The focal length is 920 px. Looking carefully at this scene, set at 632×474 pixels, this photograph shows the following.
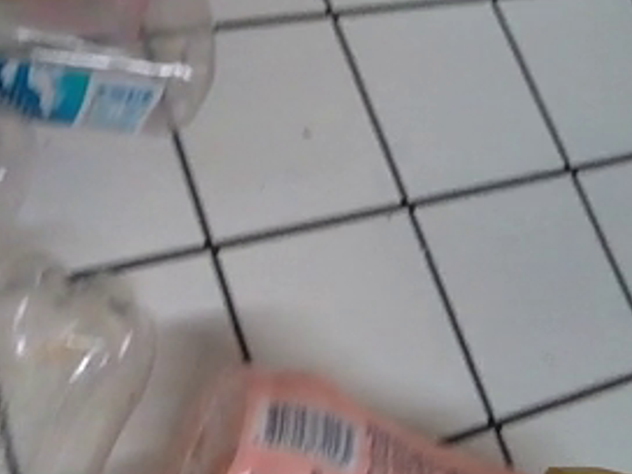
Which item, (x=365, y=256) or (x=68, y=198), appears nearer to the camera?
(x=68, y=198)

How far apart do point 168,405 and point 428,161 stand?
17.4 centimetres

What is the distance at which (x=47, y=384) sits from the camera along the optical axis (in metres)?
0.329

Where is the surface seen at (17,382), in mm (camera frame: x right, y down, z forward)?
(-108, 53, 323)

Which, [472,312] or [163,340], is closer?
[163,340]

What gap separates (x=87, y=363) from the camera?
1.108 ft

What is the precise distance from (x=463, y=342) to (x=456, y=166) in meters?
0.085

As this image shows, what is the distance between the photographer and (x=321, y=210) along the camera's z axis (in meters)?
0.407

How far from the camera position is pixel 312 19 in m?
0.441

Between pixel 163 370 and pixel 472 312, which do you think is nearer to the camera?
pixel 163 370

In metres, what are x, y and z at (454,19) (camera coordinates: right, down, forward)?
(0.069, -0.111, 0.482)

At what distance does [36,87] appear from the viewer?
31.8 centimetres

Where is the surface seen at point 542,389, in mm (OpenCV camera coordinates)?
(96, 65, 429)

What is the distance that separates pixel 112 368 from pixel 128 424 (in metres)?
0.021

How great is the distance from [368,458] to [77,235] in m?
0.137

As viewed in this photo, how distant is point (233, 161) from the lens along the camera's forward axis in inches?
15.55

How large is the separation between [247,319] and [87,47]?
0.125 m

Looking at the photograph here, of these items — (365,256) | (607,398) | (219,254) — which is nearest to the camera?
(219,254)

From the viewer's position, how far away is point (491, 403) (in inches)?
16.28

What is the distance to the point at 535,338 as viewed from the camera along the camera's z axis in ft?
1.431

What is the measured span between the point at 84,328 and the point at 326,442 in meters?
0.103

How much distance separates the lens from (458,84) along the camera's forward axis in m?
0.468

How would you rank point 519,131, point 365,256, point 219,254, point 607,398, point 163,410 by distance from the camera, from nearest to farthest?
1. point 163,410
2. point 219,254
3. point 365,256
4. point 607,398
5. point 519,131
